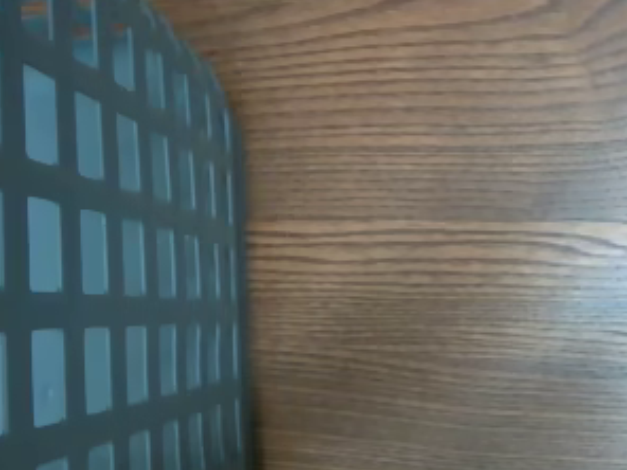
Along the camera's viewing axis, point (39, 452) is 7.7 inches out.
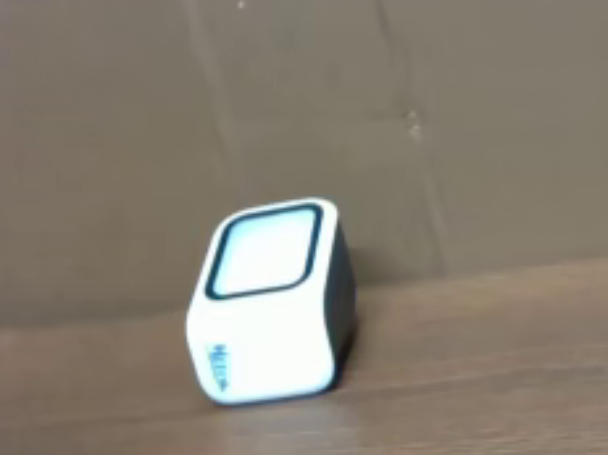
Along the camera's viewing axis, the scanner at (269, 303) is 21.0 inches out.
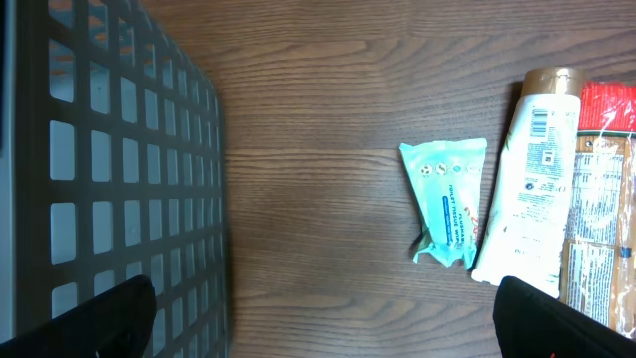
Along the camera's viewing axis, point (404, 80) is 13.9 inches out.
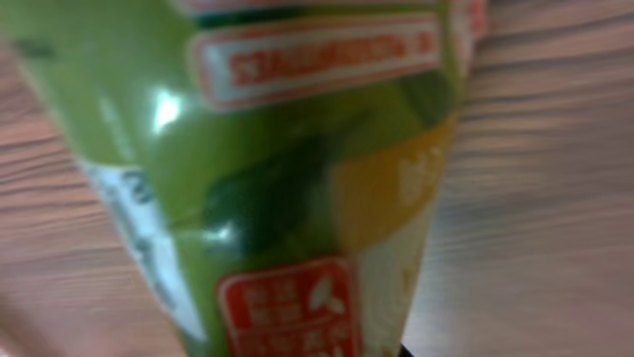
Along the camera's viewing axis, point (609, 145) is 3.9 inches out.
